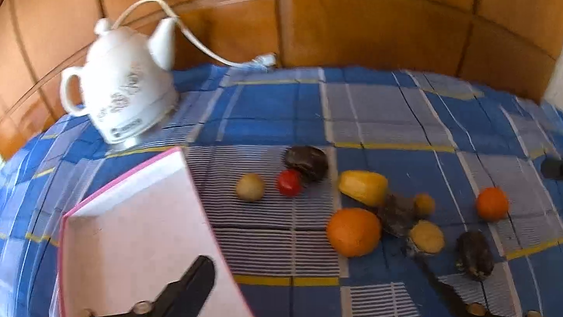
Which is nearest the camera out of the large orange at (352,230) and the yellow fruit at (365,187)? The large orange.
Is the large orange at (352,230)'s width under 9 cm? Yes.
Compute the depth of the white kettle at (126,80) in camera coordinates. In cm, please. 22.0 cm.
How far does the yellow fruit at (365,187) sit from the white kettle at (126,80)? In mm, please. 322 mm.
